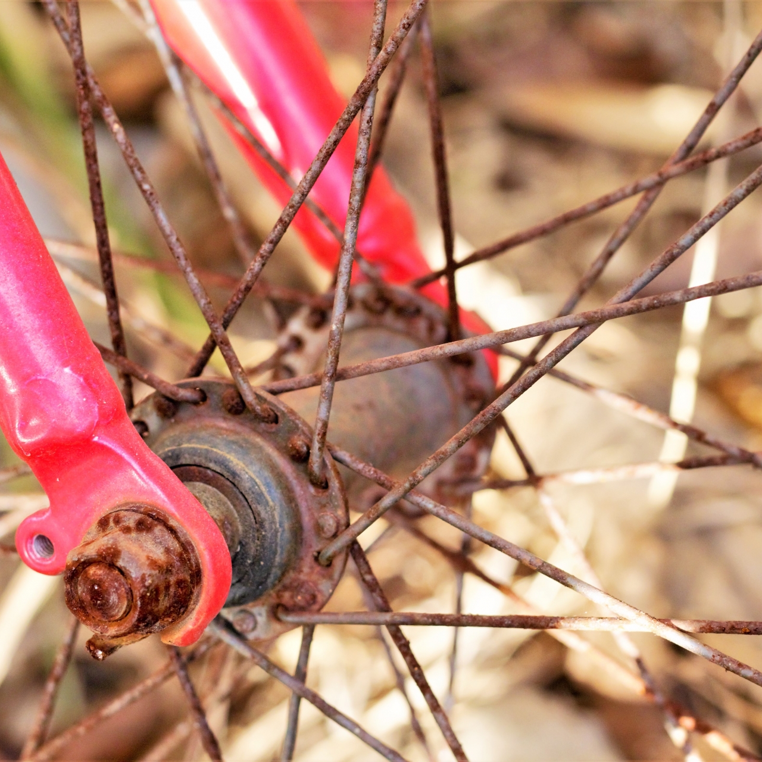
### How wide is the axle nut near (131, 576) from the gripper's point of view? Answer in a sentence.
Width-wise, the axle nut near (131, 576) comes in at 2.2 centimetres.

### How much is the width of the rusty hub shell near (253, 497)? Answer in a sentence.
The width of the rusty hub shell near (253, 497) is 4.3 centimetres.

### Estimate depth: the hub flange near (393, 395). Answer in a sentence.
In camera coordinates, the hub flange near (393, 395) has a depth of 23.8 centimetres.

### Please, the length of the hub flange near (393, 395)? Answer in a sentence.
Tip to tip, the hub flange near (393, 395) measures about 4.5 centimetres.

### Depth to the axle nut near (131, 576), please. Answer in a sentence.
Seen from the camera, the axle nut near (131, 576) lies at a depth of 17.8 centimetres.

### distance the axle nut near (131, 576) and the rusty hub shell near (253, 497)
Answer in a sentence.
In the real scene, the axle nut near (131, 576) and the rusty hub shell near (253, 497) are separated by 2.9 centimetres, point to point.

